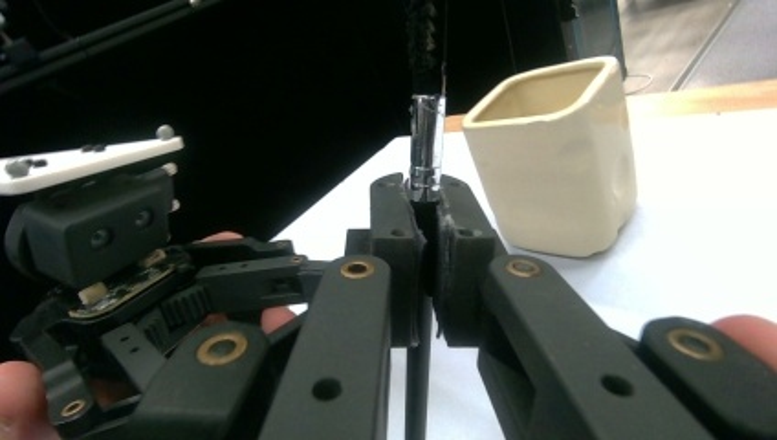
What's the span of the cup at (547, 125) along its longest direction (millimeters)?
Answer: Looks like 131 mm.
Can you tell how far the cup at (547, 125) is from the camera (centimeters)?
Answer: The cup at (547, 125) sits about 21.4 cm away.
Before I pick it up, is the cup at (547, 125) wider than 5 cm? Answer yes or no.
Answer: yes
